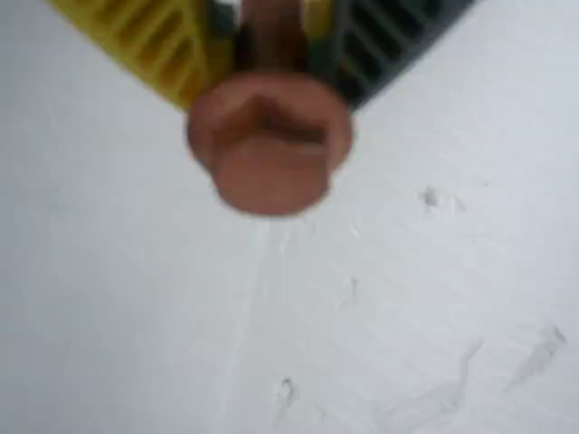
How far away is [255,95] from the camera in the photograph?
0.222 feet

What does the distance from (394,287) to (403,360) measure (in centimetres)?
5.0

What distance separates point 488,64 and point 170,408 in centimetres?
27.6

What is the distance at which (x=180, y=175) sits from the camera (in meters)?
0.23

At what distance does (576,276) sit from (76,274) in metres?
0.29

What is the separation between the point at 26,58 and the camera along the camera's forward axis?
214 mm

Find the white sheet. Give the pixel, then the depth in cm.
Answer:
[433,298], 24.2 cm

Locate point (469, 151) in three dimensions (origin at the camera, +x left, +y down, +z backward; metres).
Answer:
(-0.100, -0.032, -0.219)

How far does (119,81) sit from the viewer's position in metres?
0.21

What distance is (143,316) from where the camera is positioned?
9.94 inches

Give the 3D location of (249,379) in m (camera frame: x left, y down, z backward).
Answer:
(0.019, 0.106, -0.262)

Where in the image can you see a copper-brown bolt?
(269,144)

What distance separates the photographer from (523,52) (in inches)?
8.07

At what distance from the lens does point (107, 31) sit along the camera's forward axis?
7.0 cm

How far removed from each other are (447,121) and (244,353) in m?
0.18

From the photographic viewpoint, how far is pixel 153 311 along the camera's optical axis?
0.25 m
